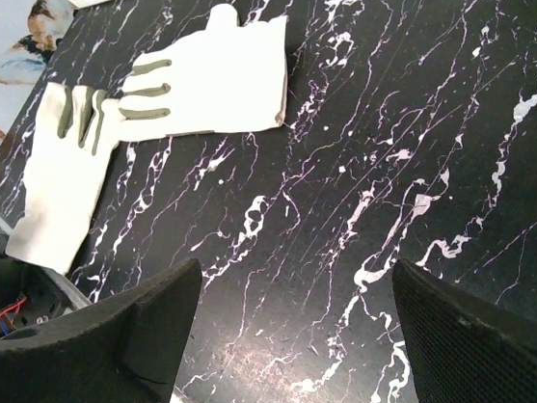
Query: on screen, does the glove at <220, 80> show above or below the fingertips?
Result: above
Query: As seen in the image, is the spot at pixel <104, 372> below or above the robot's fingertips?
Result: below
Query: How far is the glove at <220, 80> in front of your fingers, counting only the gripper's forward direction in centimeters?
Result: 31.6 centimeters
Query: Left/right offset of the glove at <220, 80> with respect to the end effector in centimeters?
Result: 9.3 centimeters left
